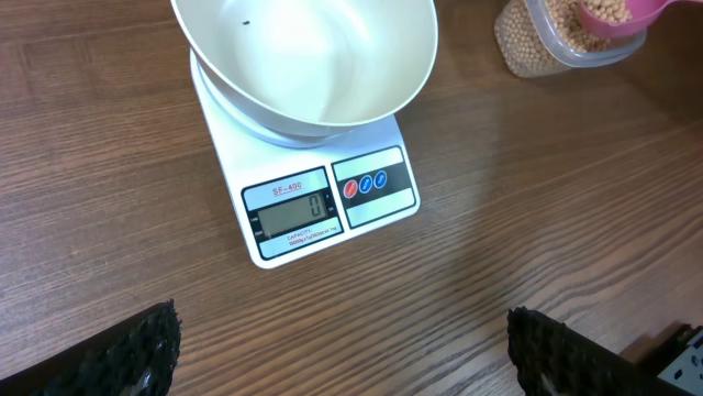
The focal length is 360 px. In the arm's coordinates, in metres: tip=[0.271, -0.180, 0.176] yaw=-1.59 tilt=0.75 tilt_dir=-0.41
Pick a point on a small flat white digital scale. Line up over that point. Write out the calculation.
Small flat white digital scale: pixel (288, 255)
Going straight down, the gripper lands at: (267, 295)
Gap right in the image ≈ 0.011 m
Gap up in the image ≈ 0.029 m
Image right, in the arm's axes = (cos(yaw), sin(yaw)) = (cos(-1.59), sin(-1.59)) = (-0.019, -1.000)
Image up, in the arm's axes = (-sin(yaw), cos(yaw)) = (1.000, -0.019)
Move = gap right * image right + gap up * image up = 0.011 * (-0.019, -1.000) + 0.029 * (1.000, -0.019) = (0.029, -0.012) m
Target = tip + move = (0.271, -0.180) + (0.029, -0.012) = (0.300, -0.192) m
Distance to move = sqrt(0.029^2 + (-0.012)^2) = 0.031 m
Lined up before moving (within 0.02 m)? 0.031 >= 0.02, so no
